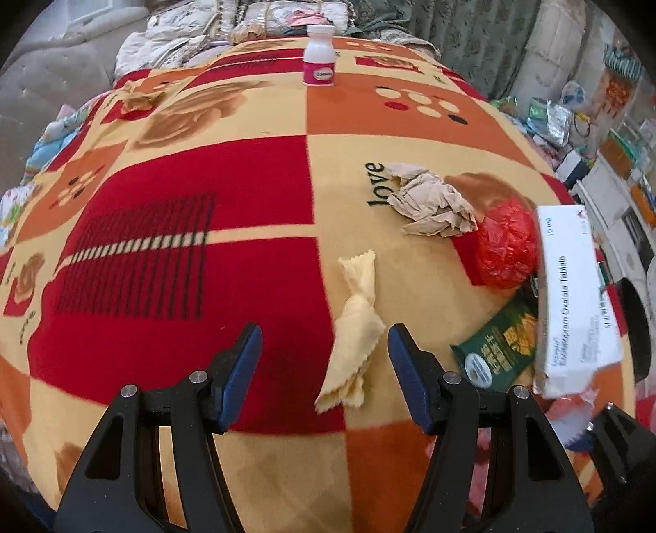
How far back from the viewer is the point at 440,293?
0.15 m

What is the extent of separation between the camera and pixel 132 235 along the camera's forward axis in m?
0.16

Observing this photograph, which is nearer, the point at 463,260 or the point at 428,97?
the point at 463,260

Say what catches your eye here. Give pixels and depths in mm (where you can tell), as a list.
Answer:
- crumpled beige paper wad (431, 205): 158 mm
- pink label (318, 74): 295 mm
- long white tablet carton (574, 295)
- scrunched red plastic bag (505, 246): 134 mm
- crinkly pale yellow wrapper (354, 332): 124 mm
- dark green snack packet (497, 348): 125 mm

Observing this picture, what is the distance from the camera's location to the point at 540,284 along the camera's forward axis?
11.8cm

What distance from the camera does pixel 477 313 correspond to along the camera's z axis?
0.15m

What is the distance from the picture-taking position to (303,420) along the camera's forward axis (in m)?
0.11

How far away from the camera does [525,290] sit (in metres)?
0.15

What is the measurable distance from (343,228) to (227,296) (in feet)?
0.30

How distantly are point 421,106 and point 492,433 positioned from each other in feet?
1.27

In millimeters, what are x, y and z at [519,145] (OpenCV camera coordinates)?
(328, -208, 295)

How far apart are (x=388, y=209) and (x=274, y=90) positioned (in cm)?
26.3

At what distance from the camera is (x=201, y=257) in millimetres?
158

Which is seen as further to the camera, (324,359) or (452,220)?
(452,220)

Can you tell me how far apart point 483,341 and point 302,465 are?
4.91 inches

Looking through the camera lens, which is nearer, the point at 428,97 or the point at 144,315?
the point at 144,315

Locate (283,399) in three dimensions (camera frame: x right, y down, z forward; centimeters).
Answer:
(-2.2, 6.8, 11.9)

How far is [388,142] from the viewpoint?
23.6 centimetres
